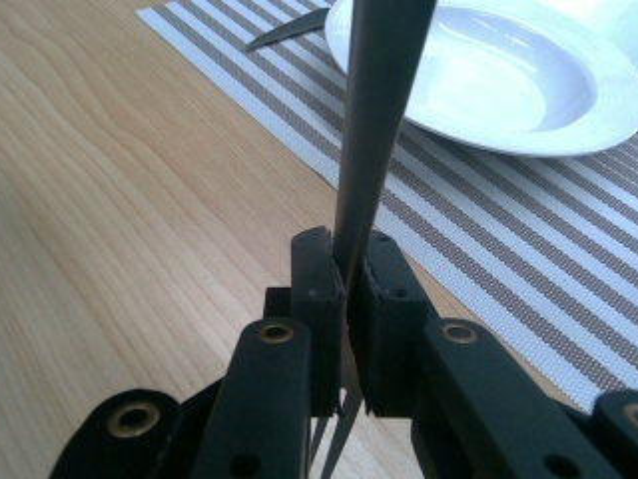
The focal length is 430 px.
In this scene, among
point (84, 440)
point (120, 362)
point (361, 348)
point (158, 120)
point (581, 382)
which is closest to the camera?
point (84, 440)

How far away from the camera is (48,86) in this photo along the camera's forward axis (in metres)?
0.28

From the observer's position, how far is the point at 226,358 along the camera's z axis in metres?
0.18

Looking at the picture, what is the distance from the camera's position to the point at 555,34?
0.33 m

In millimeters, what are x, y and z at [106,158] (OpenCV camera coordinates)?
(-122, -46, 243)

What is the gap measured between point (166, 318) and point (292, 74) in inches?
7.99

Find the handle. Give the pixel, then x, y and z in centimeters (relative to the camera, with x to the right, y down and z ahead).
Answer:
[377, 102], at (0.8, -1.8, 5.8)

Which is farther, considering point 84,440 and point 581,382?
point 581,382

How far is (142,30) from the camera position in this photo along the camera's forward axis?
326 millimetres

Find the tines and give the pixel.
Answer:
[341,434]

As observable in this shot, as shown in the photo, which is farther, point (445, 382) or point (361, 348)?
point (361, 348)

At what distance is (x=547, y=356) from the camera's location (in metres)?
0.20

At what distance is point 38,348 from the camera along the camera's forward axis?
0.17 m

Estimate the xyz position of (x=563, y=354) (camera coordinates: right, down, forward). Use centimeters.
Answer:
(11.2, 5.3, 20.3)

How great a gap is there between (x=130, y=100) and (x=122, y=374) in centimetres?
18.3

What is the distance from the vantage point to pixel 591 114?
0.27m

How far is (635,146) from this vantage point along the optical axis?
0.31 m

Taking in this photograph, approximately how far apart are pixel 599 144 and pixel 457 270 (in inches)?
4.35
